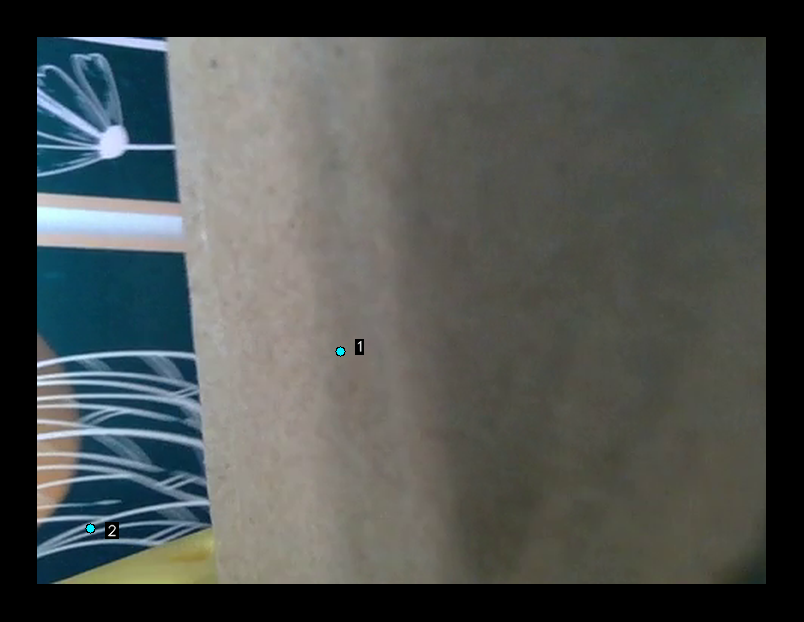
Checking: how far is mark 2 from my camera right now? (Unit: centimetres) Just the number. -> 51.5
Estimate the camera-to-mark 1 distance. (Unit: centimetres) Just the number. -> 5.9
